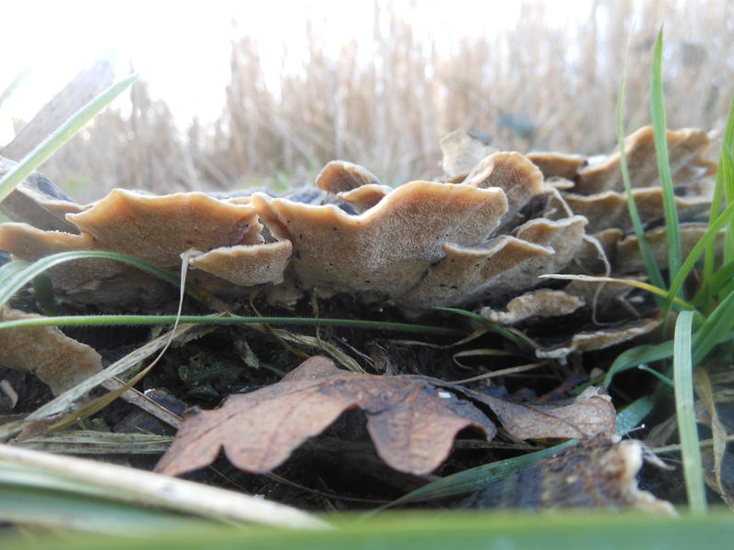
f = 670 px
Input: What's the real length of the plant debris near x=387, y=408, longest dimension? Answer in cm.
Output: 7.7cm
Input: What's the real length of the mushroom cap near x=383, y=235, longest dimension? Answer in cm.
Output: 4.9cm
